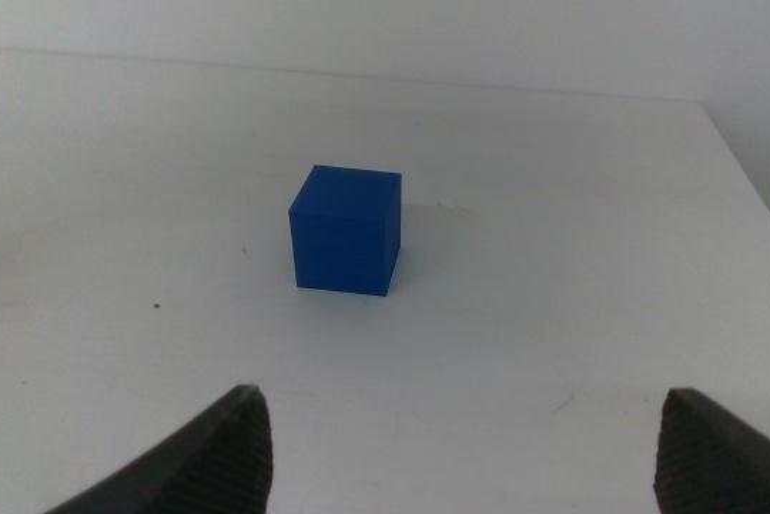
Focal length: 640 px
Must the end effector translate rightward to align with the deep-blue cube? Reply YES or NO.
NO
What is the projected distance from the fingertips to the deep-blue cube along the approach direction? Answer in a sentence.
Along the gripper's pointing direction, the deep-blue cube lies ahead of the fingertips by 0.227 m.
